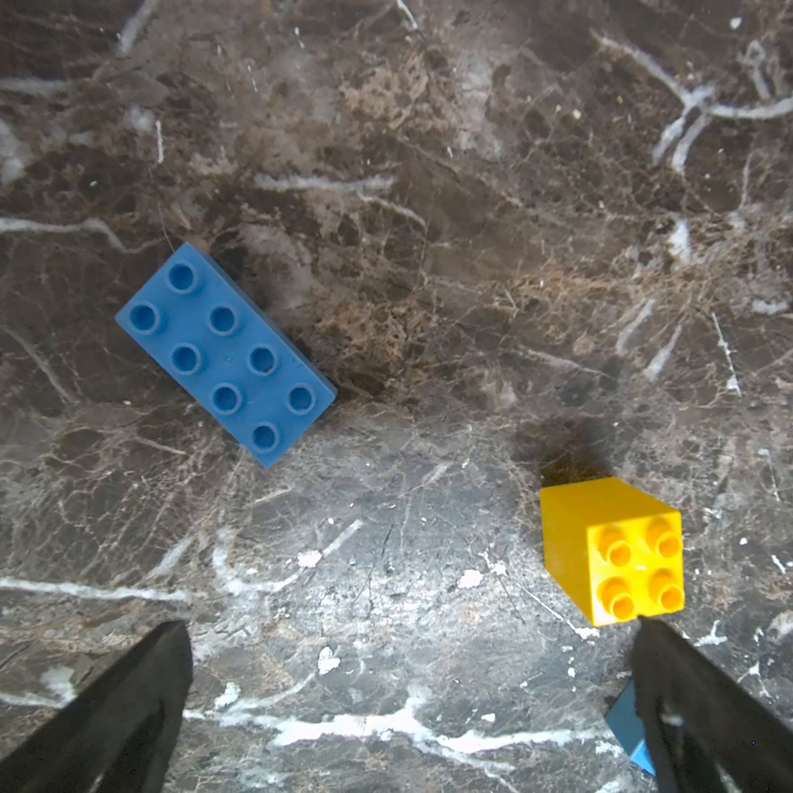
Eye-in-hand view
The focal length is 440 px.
Input: Explaining to a person looking back at the camera: is the yellow brick at x=610, y=532 on their right or left relative to the small blue brick at x=192, y=318? Answer in JSON.
Output: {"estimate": "left"}
Input: If arms enter from the left and right edges of the photo and the nearer arm always does the grasp, should the right arm take the small blue brick at x=192, y=318? Answer in JSON.
Output: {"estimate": "no"}
Input: In a horizontally flipped print of this photo, which half, right or left, should you tell a friend to check for the yellow brick at x=610, y=532? Answer in JSON.
Output: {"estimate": "left"}
